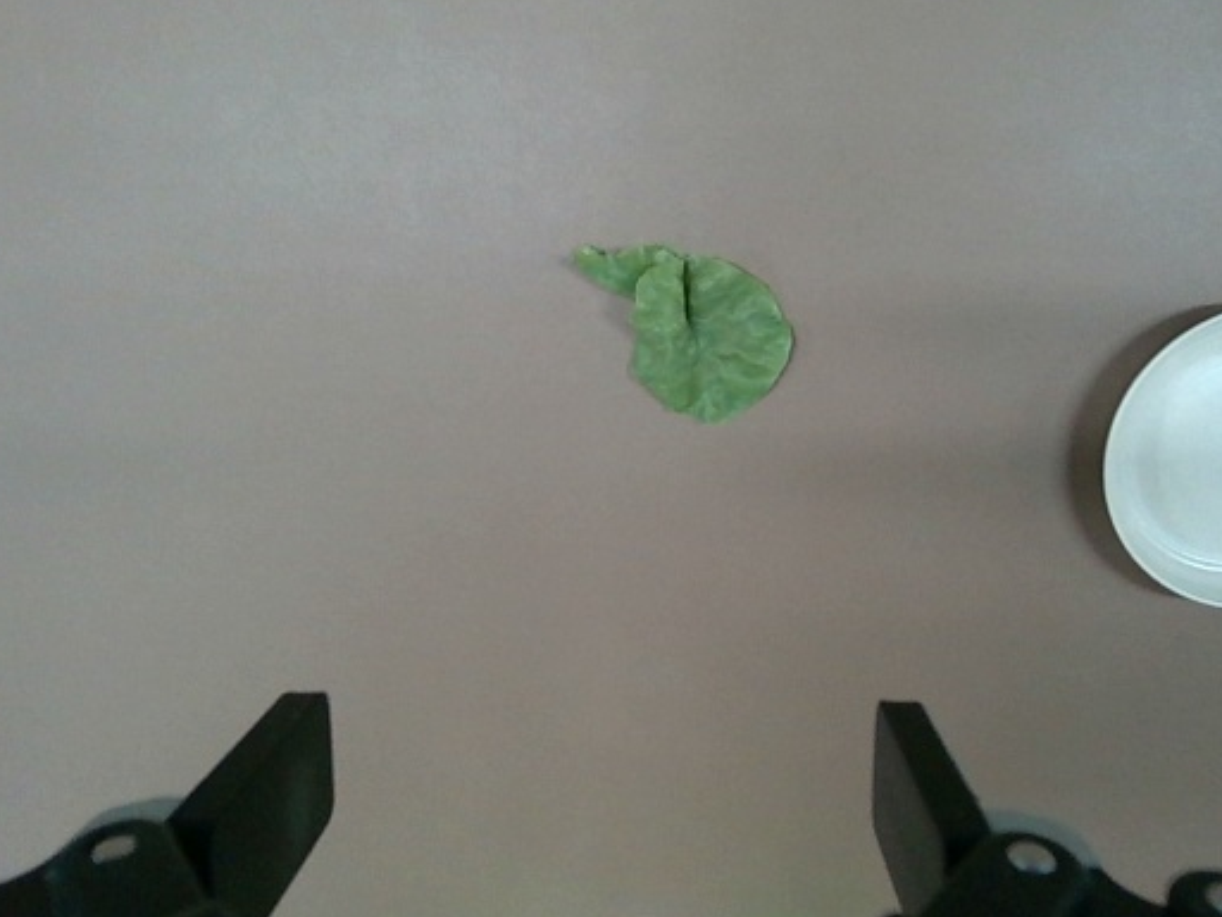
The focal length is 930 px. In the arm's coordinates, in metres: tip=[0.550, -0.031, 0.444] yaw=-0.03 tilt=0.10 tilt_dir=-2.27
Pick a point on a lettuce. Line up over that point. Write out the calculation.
Lettuce: at (694, 329)
Going straight down, the gripper lands at: (687, 383)
Error right in the picture ~ 0.005 m
Error up in the picture ~ 0.034 m
Picture right, in the arm's axes = (cos(yaw), sin(yaw)) = (cos(-0.03), sin(-0.03)) = (1.000, -0.030)
Picture up, in the arm's axes = (-sin(yaw), cos(yaw)) = (0.030, 1.000)
Move = error right * picture right + error up * picture up = 0.005 * (1.000, -0.030) + 0.034 * (0.030, 1.000) = (0.006, 0.034) m
Goal = tip + move = (0.550, -0.031) + (0.006, 0.034) = (0.556, 0.003) m
Length of the move = sqrt(0.006**2 + 0.034**2) = 0.035 m
Lined up to begin with (within 0.02 m)? 0.035 >= 0.02, so no
